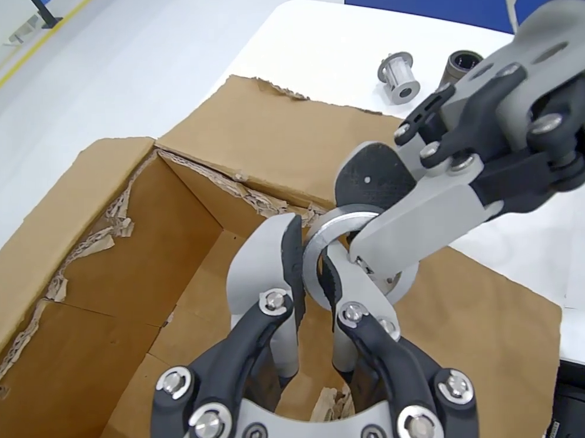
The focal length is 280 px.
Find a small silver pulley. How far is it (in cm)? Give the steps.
Pixel: (398, 76)
Endpoints: (391, 54), (405, 103)
Size in pixels = sqrt((405 - 391)**2 + (103 - 54)**2) = 51 px
Physical size ~ 7.7 cm
Distance = focal length * physical size / size in pixels = 280 * 7.7 / 51 = 42.3 cm
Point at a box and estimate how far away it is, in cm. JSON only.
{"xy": [92, 289], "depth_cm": 23.3}
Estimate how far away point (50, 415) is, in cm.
22.6
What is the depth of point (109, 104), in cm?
154.1
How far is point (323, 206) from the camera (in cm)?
20.9
